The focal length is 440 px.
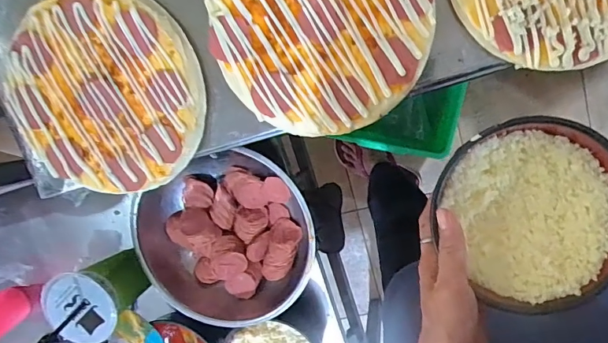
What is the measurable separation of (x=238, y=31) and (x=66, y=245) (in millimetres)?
496

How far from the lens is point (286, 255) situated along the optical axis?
59.6 cm

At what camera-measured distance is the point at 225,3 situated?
419mm

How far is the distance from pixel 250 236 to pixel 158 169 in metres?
0.19

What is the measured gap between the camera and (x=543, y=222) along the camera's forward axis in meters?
0.33

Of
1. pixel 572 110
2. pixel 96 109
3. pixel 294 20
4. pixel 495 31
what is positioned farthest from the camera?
pixel 572 110

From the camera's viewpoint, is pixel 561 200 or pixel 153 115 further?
pixel 153 115

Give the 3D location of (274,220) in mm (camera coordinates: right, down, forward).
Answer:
(-40, 69, 616)

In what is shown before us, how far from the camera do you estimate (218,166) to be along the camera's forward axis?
618 millimetres

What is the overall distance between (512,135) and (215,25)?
27.9 cm

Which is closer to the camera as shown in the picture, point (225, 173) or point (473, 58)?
point (473, 58)

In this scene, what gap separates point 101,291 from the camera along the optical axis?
53.3cm

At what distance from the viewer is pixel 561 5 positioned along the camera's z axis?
35.4 cm

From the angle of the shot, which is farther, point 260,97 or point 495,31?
point 260,97

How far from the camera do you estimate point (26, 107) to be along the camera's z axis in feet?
1.52

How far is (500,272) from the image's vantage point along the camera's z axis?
1.088ft

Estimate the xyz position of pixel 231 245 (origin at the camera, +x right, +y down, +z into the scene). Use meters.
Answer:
(-0.099, 0.103, 0.611)

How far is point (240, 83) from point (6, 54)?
23.5cm

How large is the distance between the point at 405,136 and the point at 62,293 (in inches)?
31.22

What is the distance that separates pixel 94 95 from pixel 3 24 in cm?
11.5

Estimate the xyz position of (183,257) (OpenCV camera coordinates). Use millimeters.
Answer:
(-165, 120, 620)

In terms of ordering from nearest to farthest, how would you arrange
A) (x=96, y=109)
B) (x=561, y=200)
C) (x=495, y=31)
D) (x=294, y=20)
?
1. (x=561, y=200)
2. (x=495, y=31)
3. (x=294, y=20)
4. (x=96, y=109)

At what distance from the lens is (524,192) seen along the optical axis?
33.9cm
